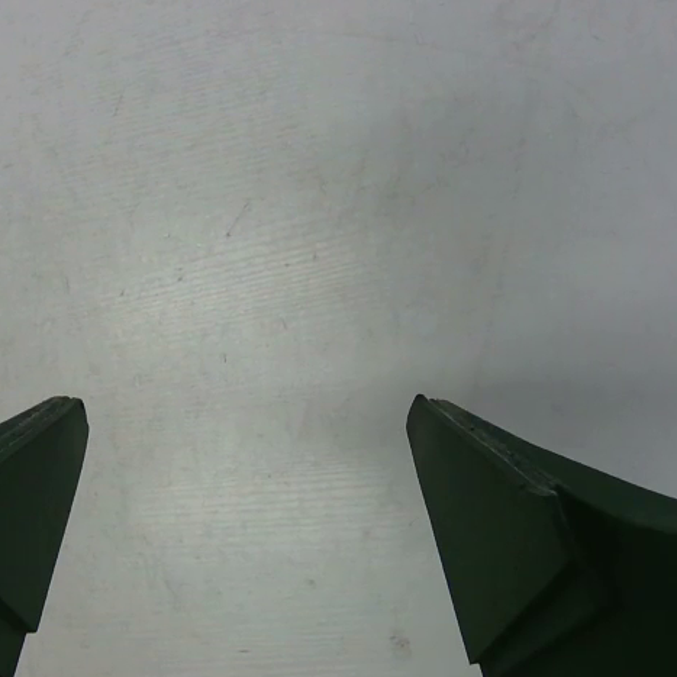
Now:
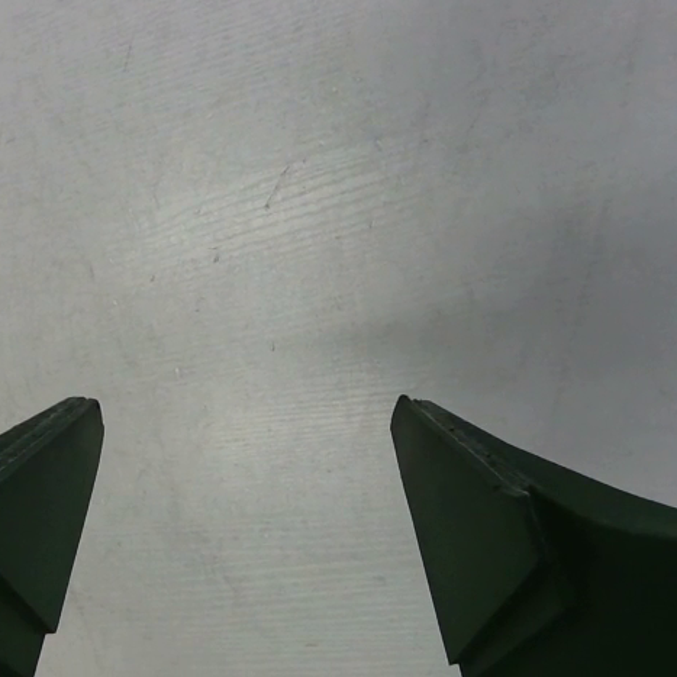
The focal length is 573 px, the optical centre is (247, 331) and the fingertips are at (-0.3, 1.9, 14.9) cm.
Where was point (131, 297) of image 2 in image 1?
[100, 310]
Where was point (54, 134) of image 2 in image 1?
[47, 163]
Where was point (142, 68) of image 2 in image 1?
[130, 114]
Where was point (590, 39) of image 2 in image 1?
[491, 119]
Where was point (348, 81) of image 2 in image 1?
[301, 136]
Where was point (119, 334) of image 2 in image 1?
[86, 342]
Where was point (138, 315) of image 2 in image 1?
[105, 325]
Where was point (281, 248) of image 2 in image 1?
[238, 271]
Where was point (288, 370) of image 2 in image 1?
[238, 380]
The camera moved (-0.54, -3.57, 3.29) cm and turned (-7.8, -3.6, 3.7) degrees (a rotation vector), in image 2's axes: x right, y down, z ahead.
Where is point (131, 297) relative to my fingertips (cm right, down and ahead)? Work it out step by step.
Same point in image 1: (100, 310)
Lens distortion: small
Corrected for the turn = (100, 310) rotated by (7.8, 3.6, -3.7) degrees = (133, 240)
Shift in y = 240 − 297 = -57 px
Pixels from centre = 240 − 331 = -91 px
Depth = (focal length × move down − pixels from centre × move ahead) ÷ shift = (573 × (-3.57) − (-91) × 3.29) ÷ (-57) = (-2045.61 − (-299.39)) ÷ (-57) = -1746.22 ÷ (-57) = 30.6 cm
Right of the camera = (x − centre x) × depth ÷ focal length = (131 − 247) × 30.6 ÷ 573 = -6.2 cm
Down from the camera = (y − centre y) × depth ÷ focal length = (297 − 331) × 30.6 ÷ 573 = -1.8 cm
Offset = (right, down, depth) − fingertips = (-6.2, -1.8, 30.6) − (-0.3, 1.9, 14.9) = (-5.9, -3.7, 15.7) cm
Between the fingers? no
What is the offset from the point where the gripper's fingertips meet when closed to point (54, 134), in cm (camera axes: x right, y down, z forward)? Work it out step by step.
Same point in image 1: (47, 163)
Lens distortion: small
Corrected for the turn = (47, 163) rotated by (7.8, 3.6, -3.7) degrees = (65, 92)
Shift in y = 92 − 134 = -42 px
Pixels from centre = 92 − 331 = -239 px
Depth = (focal length × move down − pixels from centre × move ahead) ÷ shift = (573 × (-3.57) − (-239) × 3.29) ÷ (-42) = (-2045.61 − (-786.31)) ÷ (-42) = -1259.3 ÷ (-42) = 30.0 cm
Right of the camera = (x − centre x) × depth ÷ focal length = (54 − 247) × 30.0 ÷ 573 = -10.1 cm
Down from the camera = (y − centre y) × depth ÷ focal length = (134 − 331) × 30.0 ÷ 573 = -10.3 cm
Offset = (right, down, depth) − fingertips = (-10.1, -10.3, 30.0) − (-0.3, 1.9, 14.9) = (-9.8, -12.2, 15.1) cm
Between the fingers? no
